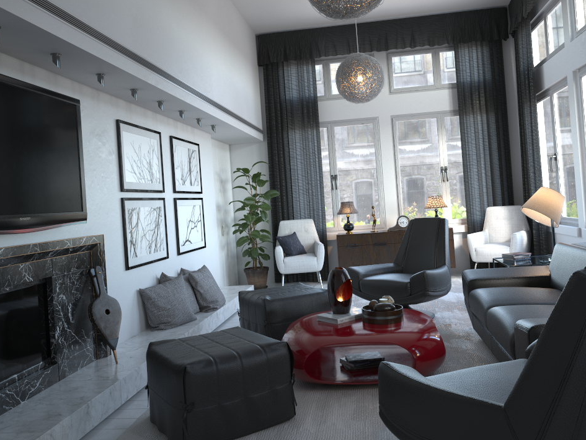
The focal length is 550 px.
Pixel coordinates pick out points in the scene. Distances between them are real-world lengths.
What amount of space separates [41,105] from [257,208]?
381cm

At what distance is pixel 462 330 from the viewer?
411 centimetres

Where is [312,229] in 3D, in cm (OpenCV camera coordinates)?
(25, 12, 704)

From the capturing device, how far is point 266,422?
2.57 meters

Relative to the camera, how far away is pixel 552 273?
3799 millimetres

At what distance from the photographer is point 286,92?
7.14m

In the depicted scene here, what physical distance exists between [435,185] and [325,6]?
14.9 feet

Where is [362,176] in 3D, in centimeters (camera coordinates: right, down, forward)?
(91, -57, 719)

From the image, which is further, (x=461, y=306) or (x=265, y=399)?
(x=461, y=306)

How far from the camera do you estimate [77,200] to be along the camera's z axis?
316 centimetres

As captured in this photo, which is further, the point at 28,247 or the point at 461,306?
the point at 461,306

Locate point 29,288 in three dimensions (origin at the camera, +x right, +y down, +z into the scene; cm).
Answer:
(-138, 35, 291)

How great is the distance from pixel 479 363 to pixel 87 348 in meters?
2.33

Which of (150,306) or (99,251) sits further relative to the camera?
(150,306)

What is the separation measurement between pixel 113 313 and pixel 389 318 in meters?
1.67

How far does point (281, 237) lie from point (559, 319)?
5392 mm

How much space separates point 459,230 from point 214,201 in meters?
3.11

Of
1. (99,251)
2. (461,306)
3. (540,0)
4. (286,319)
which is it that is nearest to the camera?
(99,251)

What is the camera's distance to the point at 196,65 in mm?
4631

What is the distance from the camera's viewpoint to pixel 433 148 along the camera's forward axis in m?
7.05

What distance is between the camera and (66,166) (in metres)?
3.07

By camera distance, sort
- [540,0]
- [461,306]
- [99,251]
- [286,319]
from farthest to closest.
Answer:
1. [540,0]
2. [461,306]
3. [286,319]
4. [99,251]

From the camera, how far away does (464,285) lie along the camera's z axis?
407cm
